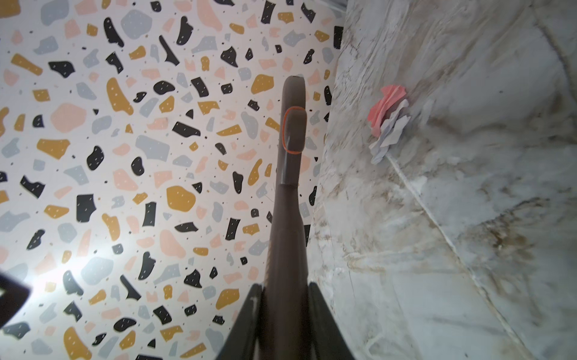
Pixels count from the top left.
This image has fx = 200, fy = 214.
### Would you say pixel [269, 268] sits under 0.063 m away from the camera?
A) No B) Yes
A) No

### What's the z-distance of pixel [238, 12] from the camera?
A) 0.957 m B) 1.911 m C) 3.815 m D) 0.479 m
D) 0.479 m

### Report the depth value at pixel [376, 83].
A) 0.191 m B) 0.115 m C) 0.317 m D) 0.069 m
C) 0.317 m

